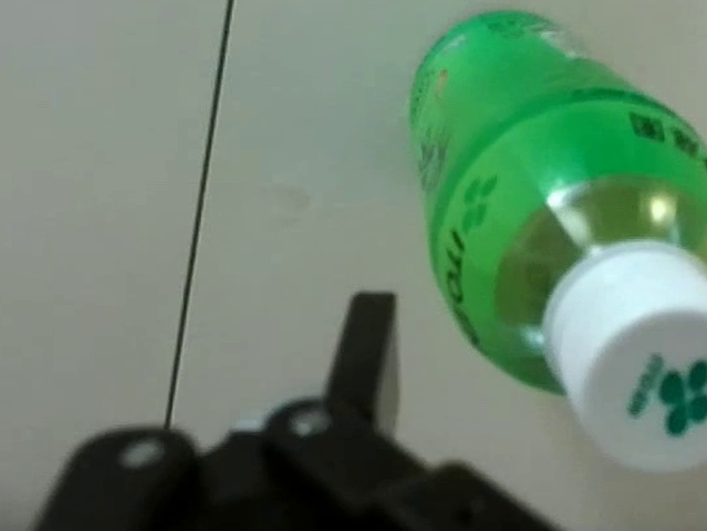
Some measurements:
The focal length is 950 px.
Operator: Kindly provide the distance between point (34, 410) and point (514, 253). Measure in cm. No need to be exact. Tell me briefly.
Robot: About 26 centimetres, straight-line.
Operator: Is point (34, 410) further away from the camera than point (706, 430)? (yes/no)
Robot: Yes
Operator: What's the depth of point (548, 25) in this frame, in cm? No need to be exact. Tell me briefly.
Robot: 31 centimetres.
